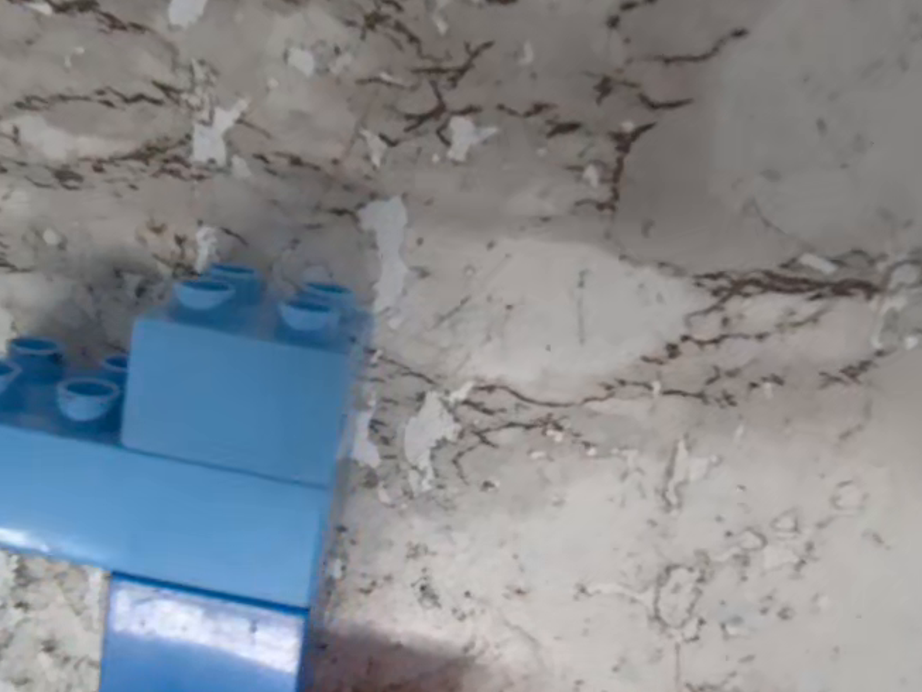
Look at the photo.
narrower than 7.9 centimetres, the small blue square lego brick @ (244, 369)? yep
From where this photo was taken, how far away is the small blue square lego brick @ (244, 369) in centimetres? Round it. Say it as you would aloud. fourteen centimetres
